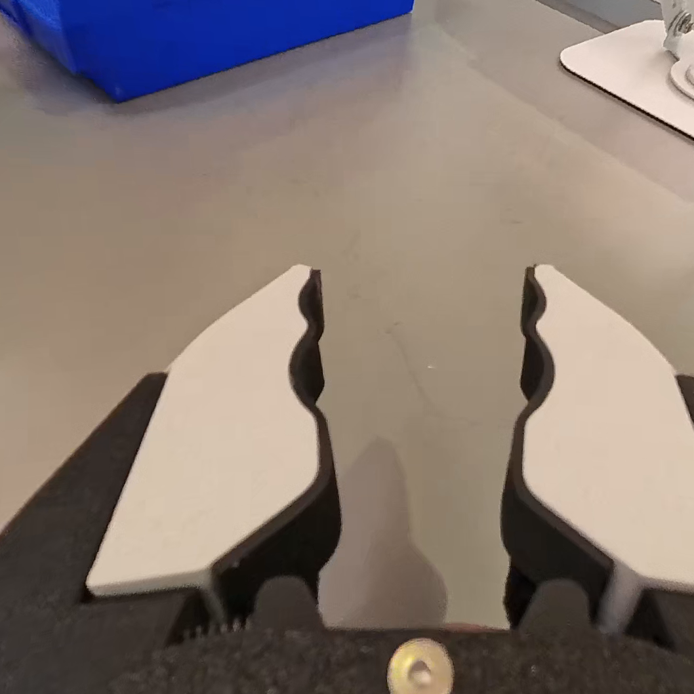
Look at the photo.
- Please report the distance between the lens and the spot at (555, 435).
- 3.0 in
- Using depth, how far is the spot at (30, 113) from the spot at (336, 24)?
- 8.7 in
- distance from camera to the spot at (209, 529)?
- 2.8 in
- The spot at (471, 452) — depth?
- 7.9 in
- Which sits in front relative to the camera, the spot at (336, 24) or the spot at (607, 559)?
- the spot at (607, 559)
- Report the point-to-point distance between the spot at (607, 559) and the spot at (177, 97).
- 14.9 in
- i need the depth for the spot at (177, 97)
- 14.0 in
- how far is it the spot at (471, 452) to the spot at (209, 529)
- 5.8 in
